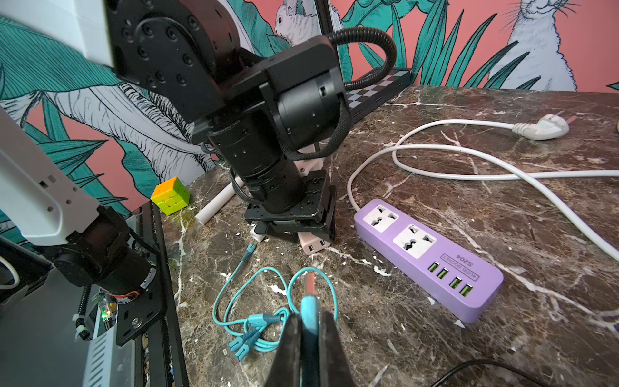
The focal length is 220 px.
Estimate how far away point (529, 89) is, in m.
0.445
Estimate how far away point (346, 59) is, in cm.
75.4
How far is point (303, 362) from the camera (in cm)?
7.7
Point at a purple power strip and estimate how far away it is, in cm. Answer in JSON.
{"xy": [458, 278], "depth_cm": 20.7}
